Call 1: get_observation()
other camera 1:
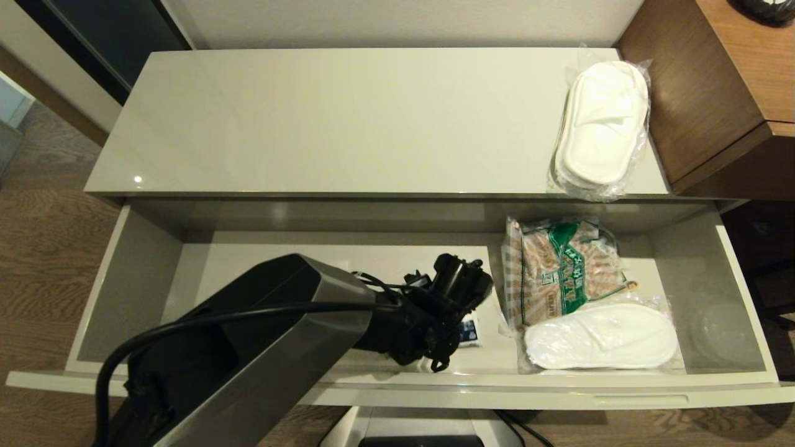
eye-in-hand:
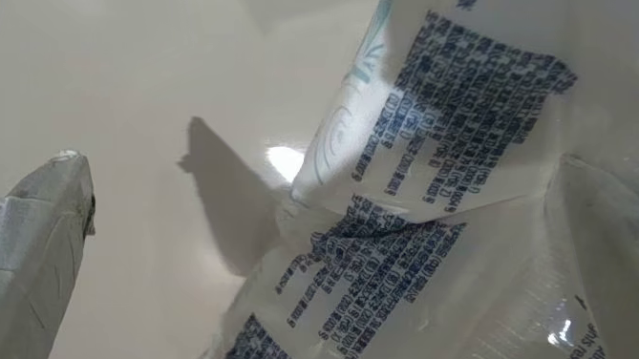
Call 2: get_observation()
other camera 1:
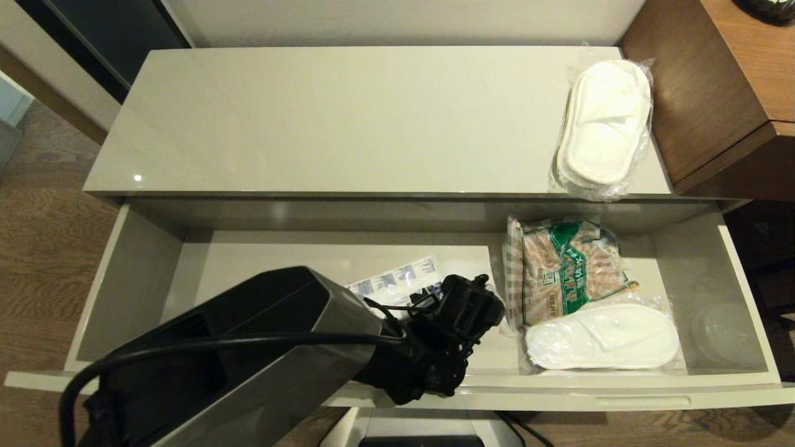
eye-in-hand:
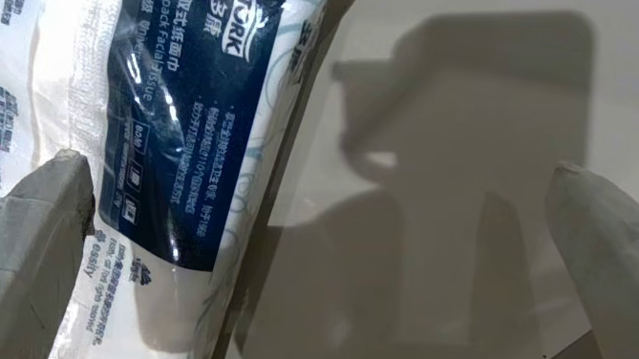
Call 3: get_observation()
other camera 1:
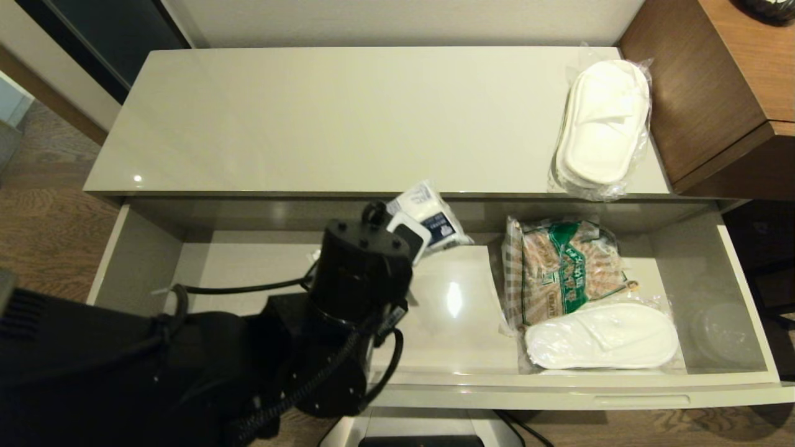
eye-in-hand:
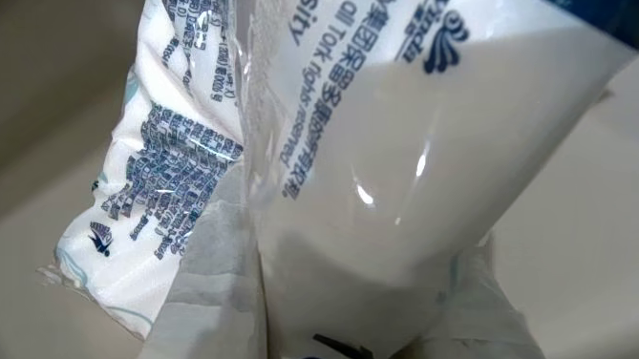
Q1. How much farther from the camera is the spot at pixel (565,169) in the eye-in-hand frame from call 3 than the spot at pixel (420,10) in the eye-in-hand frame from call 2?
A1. 16.3 centimetres.

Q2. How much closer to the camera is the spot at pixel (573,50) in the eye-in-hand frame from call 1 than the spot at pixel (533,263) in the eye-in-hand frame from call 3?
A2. 21.9 centimetres.

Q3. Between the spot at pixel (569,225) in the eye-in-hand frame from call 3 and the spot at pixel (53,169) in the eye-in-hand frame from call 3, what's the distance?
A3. 32.1 centimetres.

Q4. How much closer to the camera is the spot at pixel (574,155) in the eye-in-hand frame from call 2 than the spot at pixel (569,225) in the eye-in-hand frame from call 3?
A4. 16.0 centimetres.

